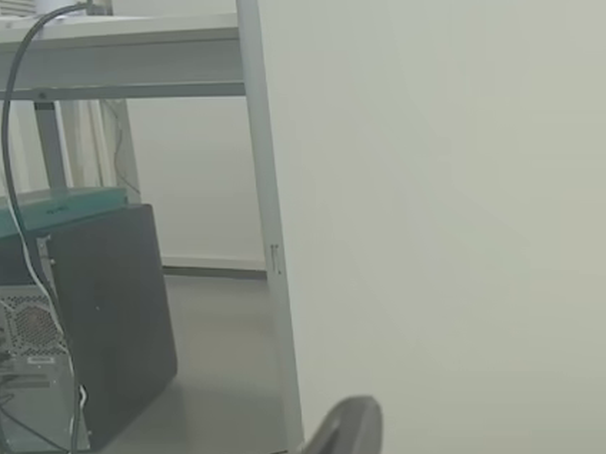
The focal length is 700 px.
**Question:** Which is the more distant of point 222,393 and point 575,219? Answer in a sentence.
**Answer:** Of point 222,393 and point 575,219, the one with the larger depth is point 222,393.

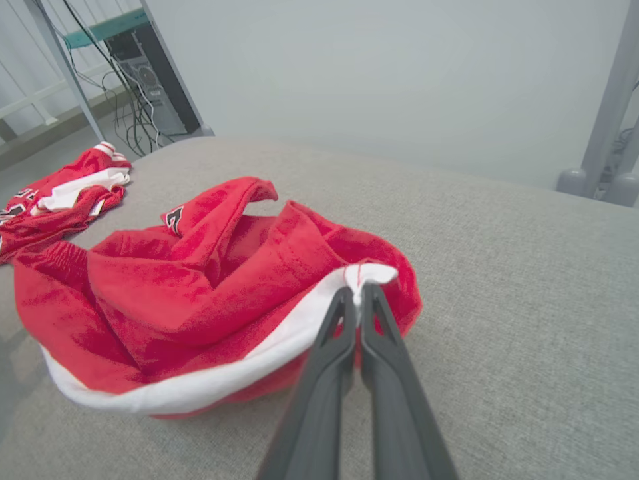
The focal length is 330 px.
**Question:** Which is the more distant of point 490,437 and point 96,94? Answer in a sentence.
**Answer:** Of point 490,437 and point 96,94, the one with the larger depth is point 96,94.

